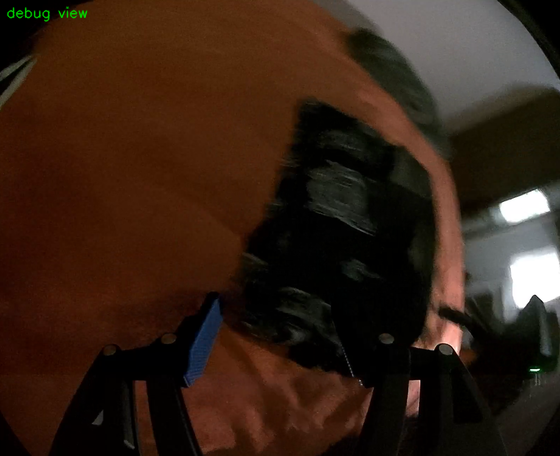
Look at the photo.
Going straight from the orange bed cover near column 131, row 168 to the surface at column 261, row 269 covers 5.0 inches.
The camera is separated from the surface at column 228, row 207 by 6.5 inches.
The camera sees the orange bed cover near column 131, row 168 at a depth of 5.1 inches.
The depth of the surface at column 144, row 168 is 5.3 inches.
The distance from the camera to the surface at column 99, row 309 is 3.7 inches.
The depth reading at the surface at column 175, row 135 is 6.0 inches.
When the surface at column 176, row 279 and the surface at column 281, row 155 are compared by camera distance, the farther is the surface at column 281, row 155.
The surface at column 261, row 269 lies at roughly 6.4 inches from the camera.
